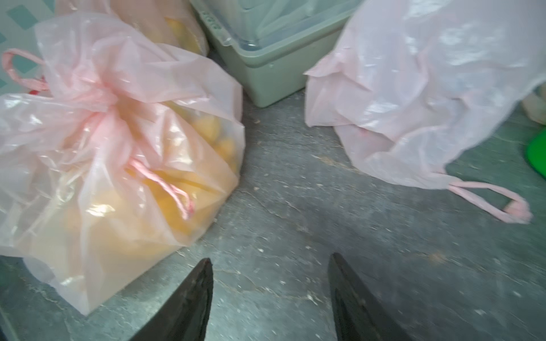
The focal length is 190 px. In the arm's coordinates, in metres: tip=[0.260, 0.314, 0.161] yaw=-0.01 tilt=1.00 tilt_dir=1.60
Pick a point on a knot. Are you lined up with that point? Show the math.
Knot: pixel (100, 97)
Going straight down, the gripper lands at: (276, 282)
Offset right in the picture ≈ -0.122 m
Offset up in the picture ≈ 0.102 m
Picture right, in the arm's axes = (cos(yaw), sin(yaw)) = (cos(-0.01), sin(-0.01)) = (1.000, -0.010)
Picture up, in the arm's axes = (-sin(yaw), cos(yaw)) = (0.010, 1.000)
Move = offset right × picture right + offset up × picture up = -0.122 × (1.000, -0.010) + 0.102 × (0.010, 1.000) = (-0.121, 0.103) m
New position = tip + move = (0.260, 0.314) + (-0.121, 0.103) = (0.139, 0.417) m
Distance to move = √((-0.121)² + 0.103²) = 0.159 m
Lined up (within 0.02 m)? 0.159 ≥ 0.02, so no
